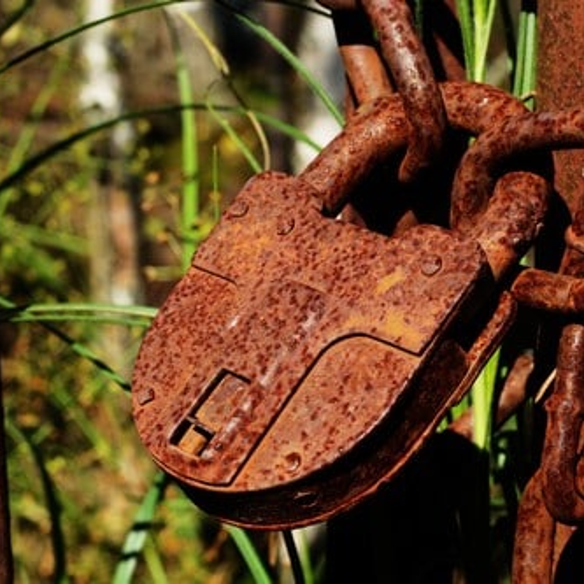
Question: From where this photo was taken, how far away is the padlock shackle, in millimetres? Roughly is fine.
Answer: 465 mm

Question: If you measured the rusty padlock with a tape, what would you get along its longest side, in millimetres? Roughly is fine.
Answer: 108 mm

